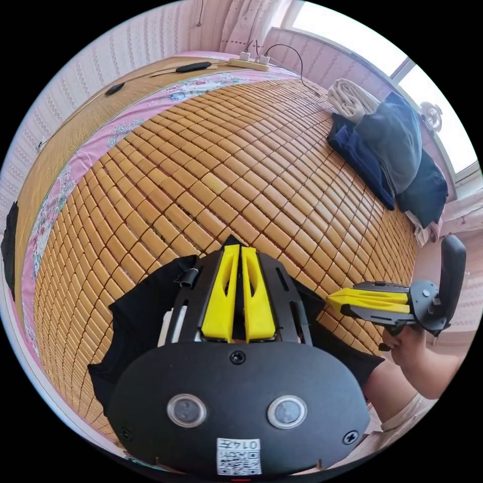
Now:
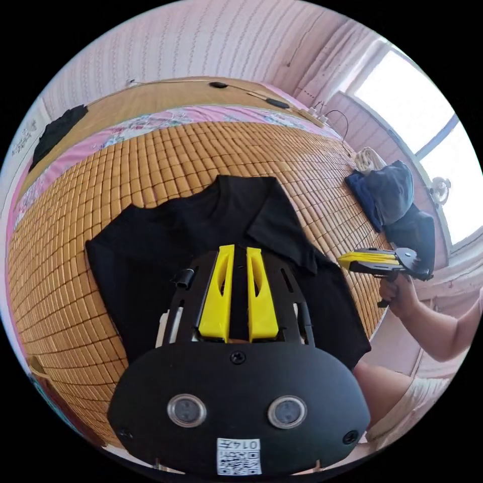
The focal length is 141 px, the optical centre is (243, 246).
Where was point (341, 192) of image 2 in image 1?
[329, 170]
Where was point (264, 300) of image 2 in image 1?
moved
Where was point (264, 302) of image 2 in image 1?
moved
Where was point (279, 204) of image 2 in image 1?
hidden
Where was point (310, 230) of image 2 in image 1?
hidden
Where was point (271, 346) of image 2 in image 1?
on the gripper
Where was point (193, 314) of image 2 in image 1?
on the gripper
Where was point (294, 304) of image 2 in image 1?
on the gripper
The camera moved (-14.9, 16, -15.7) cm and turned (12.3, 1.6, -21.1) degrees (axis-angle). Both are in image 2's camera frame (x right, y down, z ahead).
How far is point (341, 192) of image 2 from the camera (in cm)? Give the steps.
In image 1: (329, 170)
Lens distortion: too large to triangulate
Depth by eye ≈ 40.9 cm
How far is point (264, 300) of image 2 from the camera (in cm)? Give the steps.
In image 1: it moved, so can't triangulate
Depth by eye ≈ 7.5 cm
